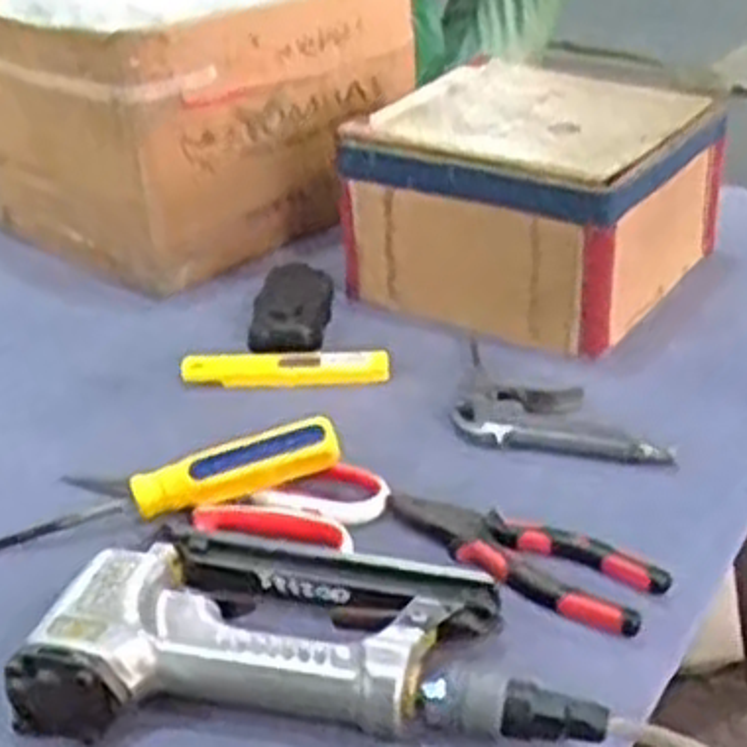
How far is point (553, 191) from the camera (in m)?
0.904
